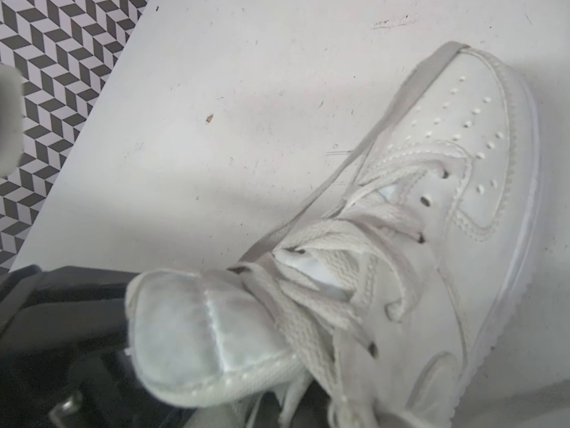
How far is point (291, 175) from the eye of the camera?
0.268m

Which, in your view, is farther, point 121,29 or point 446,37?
point 121,29

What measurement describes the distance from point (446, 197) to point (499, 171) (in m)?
0.030

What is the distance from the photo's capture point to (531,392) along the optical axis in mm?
163

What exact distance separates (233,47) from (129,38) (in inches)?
11.10

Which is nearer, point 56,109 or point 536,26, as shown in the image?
point 536,26

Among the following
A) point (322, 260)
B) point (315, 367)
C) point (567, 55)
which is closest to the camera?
point (315, 367)

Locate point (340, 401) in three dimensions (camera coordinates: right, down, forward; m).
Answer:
(0.012, 0.038, 0.076)

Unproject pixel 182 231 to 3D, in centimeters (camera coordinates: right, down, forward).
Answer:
(-9.4, 1.5, 30.8)

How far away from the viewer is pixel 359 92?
0.265 metres

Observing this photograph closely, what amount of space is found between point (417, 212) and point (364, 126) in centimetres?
12.5

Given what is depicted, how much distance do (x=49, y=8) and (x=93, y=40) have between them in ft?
0.237

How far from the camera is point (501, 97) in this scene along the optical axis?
169 millimetres

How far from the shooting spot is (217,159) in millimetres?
318

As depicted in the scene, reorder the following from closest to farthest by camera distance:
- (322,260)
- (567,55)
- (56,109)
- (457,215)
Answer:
1. (322,260)
2. (457,215)
3. (567,55)
4. (56,109)

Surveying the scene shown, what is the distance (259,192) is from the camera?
0.278 m

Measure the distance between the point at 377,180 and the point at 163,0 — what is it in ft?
1.791

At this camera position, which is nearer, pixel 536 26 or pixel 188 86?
pixel 536 26

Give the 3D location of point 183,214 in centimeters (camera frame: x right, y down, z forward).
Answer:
(-9.5, 0.1, 31.5)

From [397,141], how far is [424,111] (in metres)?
0.020

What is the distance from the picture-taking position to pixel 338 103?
0.271 m

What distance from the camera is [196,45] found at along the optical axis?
1.373 ft

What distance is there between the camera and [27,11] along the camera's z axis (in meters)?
0.481
